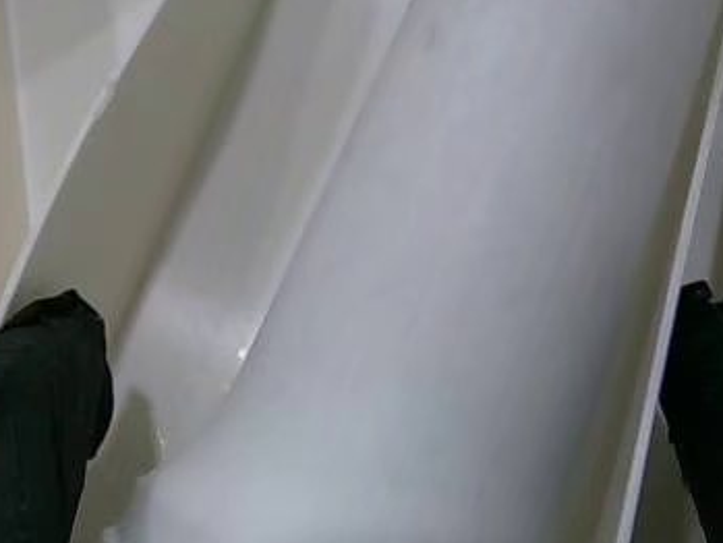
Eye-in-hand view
the spot at (338,175) distance from viewpoint	10 centimeters
the spot at (119,401) depth estimate	12 centimeters
camera-to-spot at (506,185) distance	9 centimeters
the spot at (616,15) camera depth	10 centimeters
viewer distance to the spot at (568,152)	9 centimeters
3D distance between the spot at (568,152) and the spot at (119,401)	7 centimeters
d(the spot at (266,166), the spot at (506,185))	6 centimeters
front-most of the spot at (21,459), the spot at (266,166)	The spot at (21,459)
